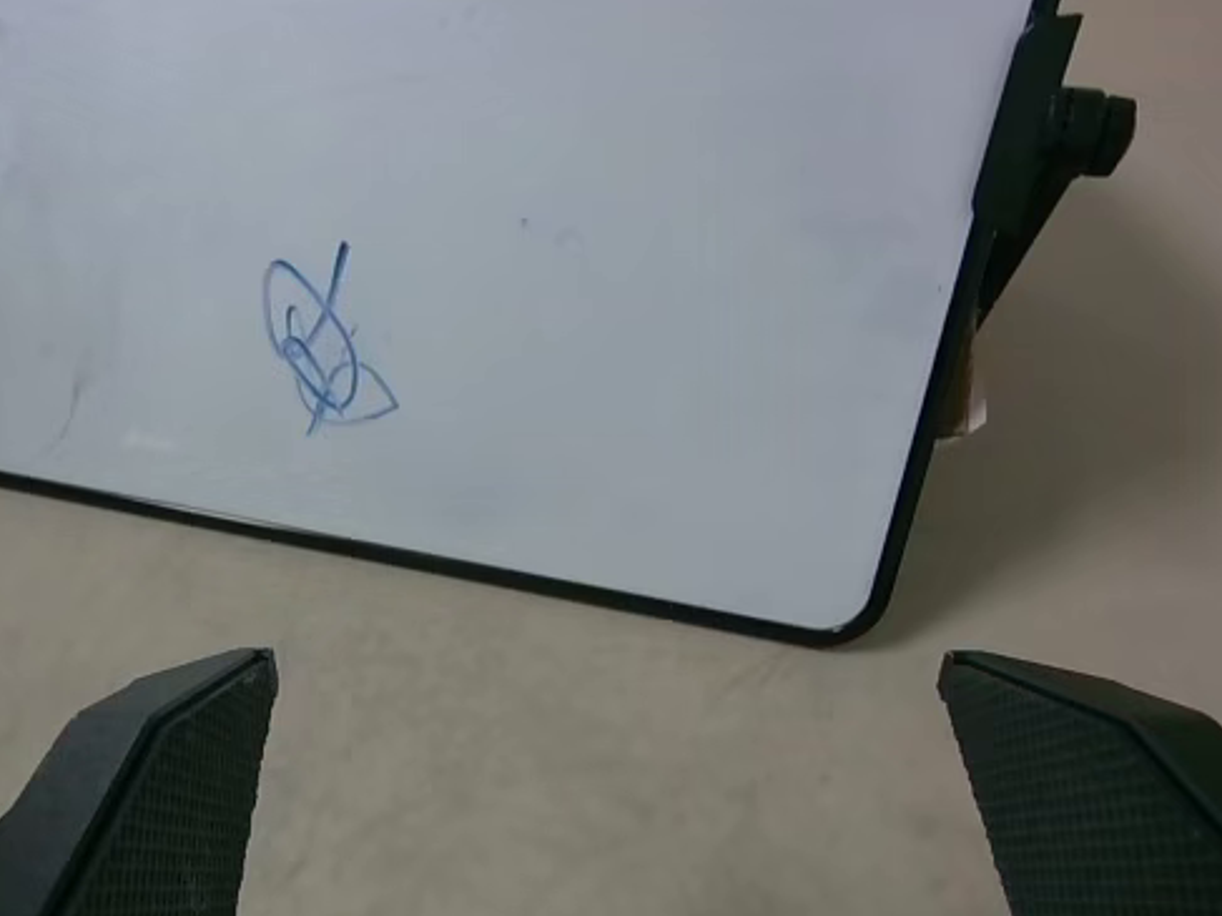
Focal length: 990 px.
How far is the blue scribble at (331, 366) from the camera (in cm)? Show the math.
Real span ~ 3.3 cm
Edges: (304, 278), (348, 422)
Apparent span = sqrt((348 - 304)**2 + (422 - 278)**2) = 151 px
Distance from the camera = focal length * real span / apparent span = 990 * 3.3 / 151 = 21.6 cm
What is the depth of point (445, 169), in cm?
20.0
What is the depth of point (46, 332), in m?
0.231
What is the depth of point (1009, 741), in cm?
8.9
